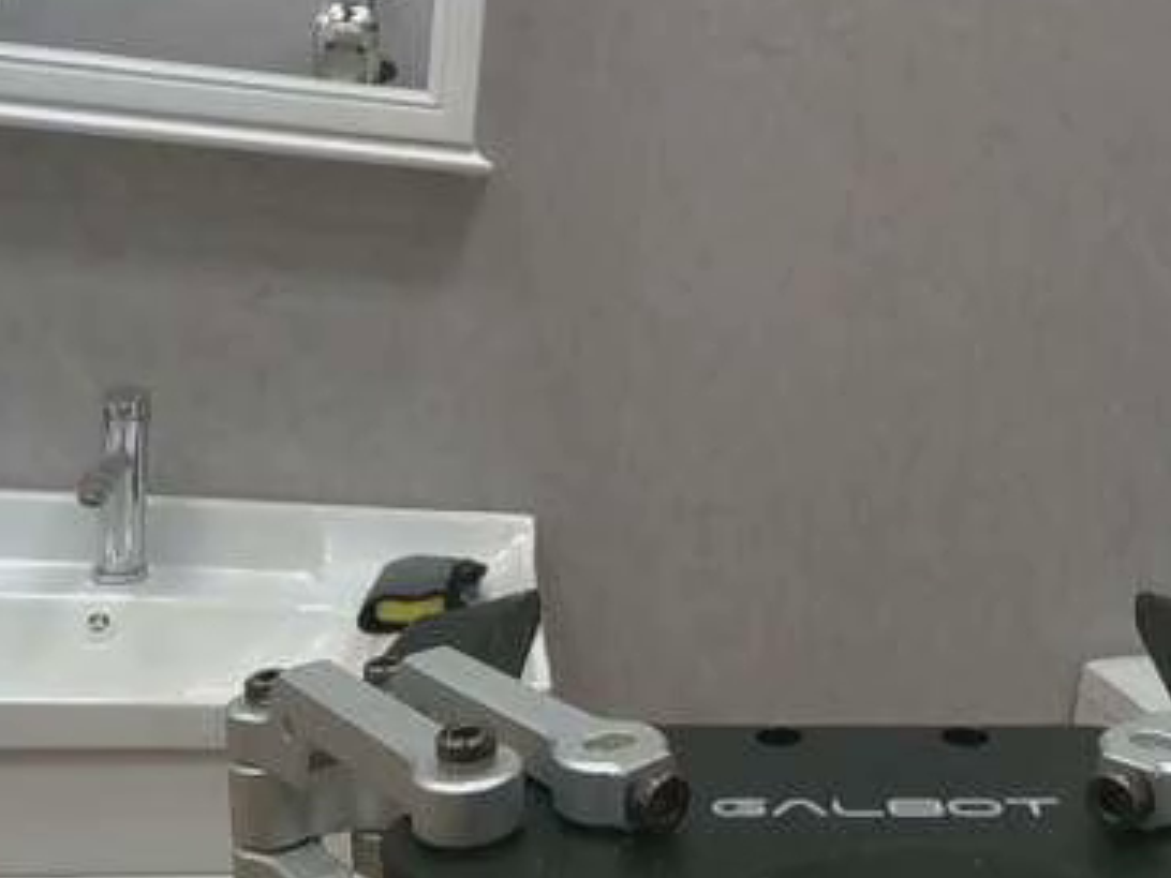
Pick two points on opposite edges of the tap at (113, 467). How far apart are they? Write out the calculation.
Actual span ~ 19.4 cm
Opposite edges: (111, 583), (115, 387)
Span in the image = sqrt((115 - 111)**2 + (583 - 387)**2) = 196 px
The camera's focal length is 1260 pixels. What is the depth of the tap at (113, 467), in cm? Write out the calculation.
Depth = focal length * actual span / span in the image = 1260 * 19.4 / 196 = 124.7 cm
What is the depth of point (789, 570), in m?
1.445
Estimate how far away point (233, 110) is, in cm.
117.1
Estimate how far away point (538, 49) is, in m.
1.320
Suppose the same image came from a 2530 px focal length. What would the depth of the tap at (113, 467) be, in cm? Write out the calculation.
Depth = focal length * actual span / span in the image = 2530 * 19.4 / 196 = 250.4 cm
